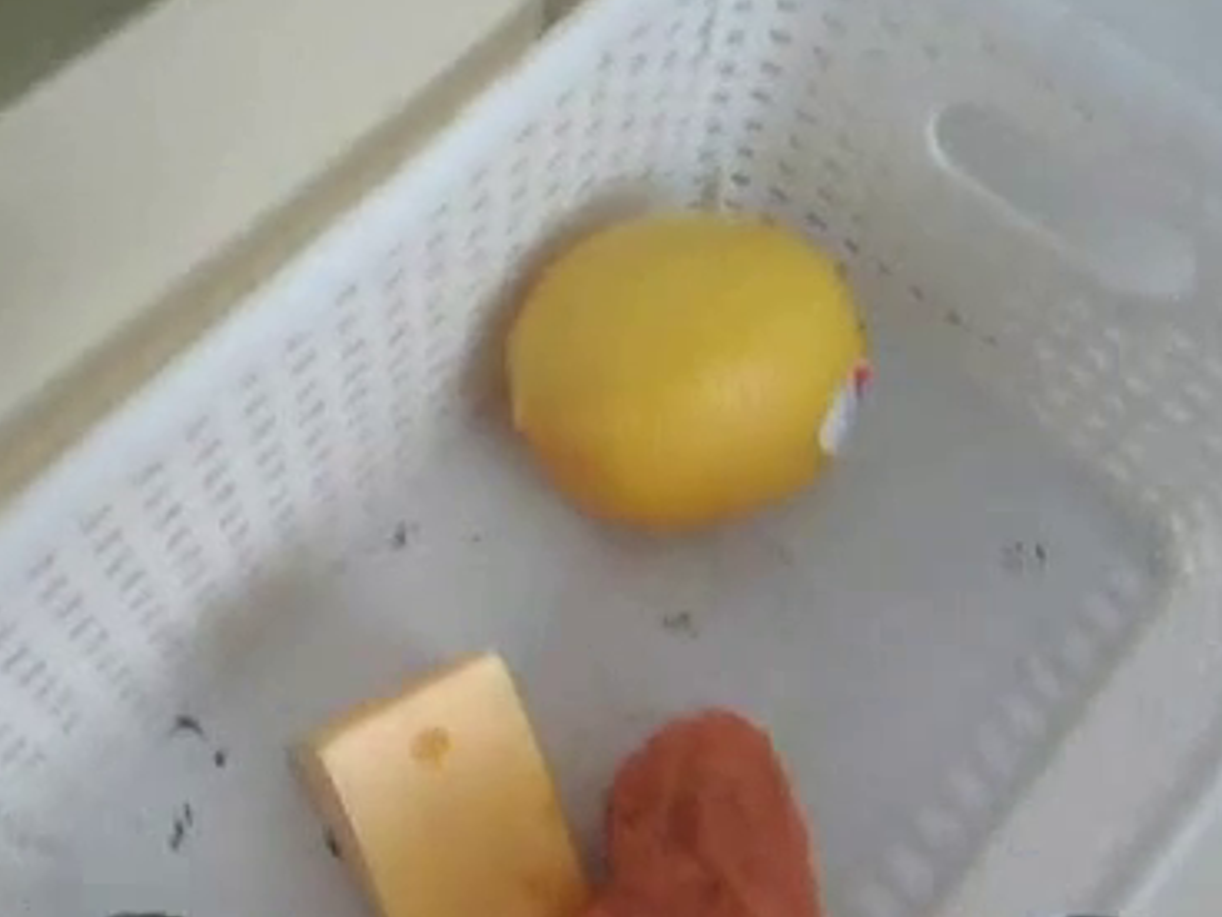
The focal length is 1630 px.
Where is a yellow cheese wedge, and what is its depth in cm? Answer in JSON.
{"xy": [433, 785], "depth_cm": 25.5}
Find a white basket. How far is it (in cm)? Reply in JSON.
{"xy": [1163, 410], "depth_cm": 29.9}
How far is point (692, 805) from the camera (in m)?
0.27
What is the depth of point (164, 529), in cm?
24.2
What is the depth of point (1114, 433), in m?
0.31
